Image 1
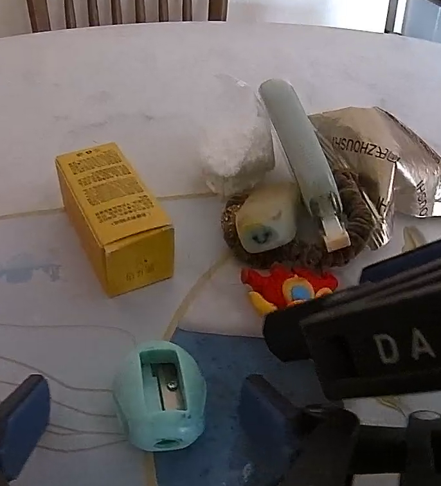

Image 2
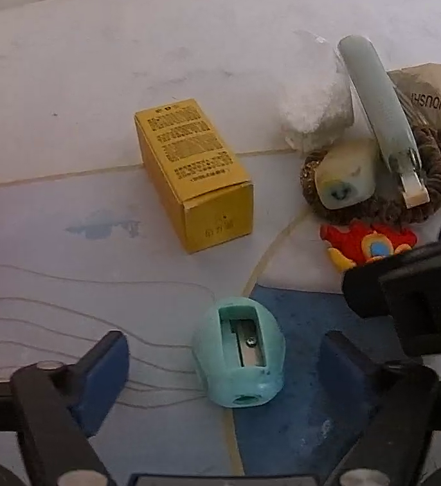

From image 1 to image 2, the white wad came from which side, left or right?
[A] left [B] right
[A]

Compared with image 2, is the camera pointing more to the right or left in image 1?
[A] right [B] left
[A]

